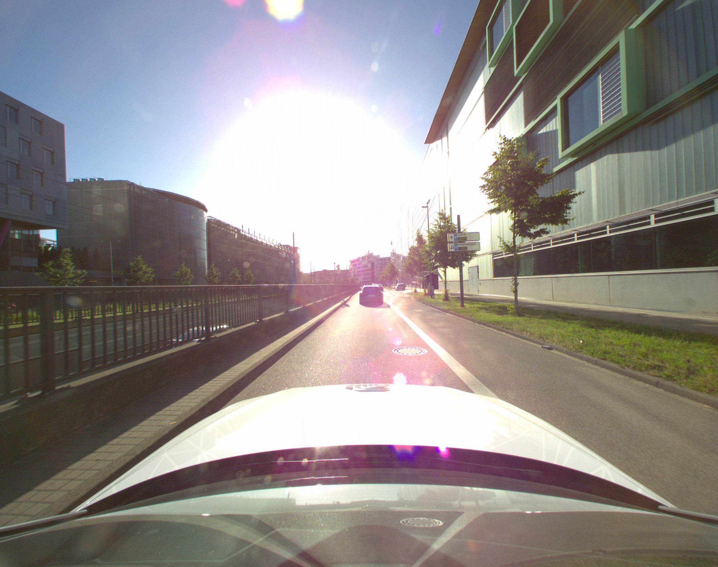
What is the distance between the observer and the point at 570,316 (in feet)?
30.3

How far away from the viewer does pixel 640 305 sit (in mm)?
10872

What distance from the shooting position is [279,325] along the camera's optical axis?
28.0 feet

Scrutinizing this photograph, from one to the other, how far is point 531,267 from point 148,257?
68780 mm

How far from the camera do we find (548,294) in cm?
1642

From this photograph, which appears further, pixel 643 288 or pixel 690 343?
pixel 643 288

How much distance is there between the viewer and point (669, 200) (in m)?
9.66

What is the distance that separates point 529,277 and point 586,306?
22.6 ft

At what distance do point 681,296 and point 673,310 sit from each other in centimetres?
53

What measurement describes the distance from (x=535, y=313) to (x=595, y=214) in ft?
20.4

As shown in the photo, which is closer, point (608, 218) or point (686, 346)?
point (686, 346)

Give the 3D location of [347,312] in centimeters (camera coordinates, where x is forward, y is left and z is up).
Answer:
(1438, 88, -164)

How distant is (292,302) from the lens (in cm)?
1056

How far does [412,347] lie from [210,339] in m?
4.28

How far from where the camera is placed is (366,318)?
11.8 metres

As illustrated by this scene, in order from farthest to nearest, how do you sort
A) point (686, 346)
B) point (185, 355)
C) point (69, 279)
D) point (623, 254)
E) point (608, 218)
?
point (69, 279) → point (623, 254) → point (608, 218) → point (686, 346) → point (185, 355)

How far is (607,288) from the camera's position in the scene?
12.3m

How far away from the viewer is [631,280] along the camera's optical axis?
11.1 metres

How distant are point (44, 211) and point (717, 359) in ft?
208

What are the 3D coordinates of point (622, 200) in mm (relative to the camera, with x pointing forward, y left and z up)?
(11465, -11035, 3414)

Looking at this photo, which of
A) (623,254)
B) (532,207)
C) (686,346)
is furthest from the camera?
(623,254)

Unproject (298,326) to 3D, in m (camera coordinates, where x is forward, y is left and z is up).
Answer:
(8.82, 2.14, -1.45)

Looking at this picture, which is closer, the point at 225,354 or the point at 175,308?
the point at 175,308
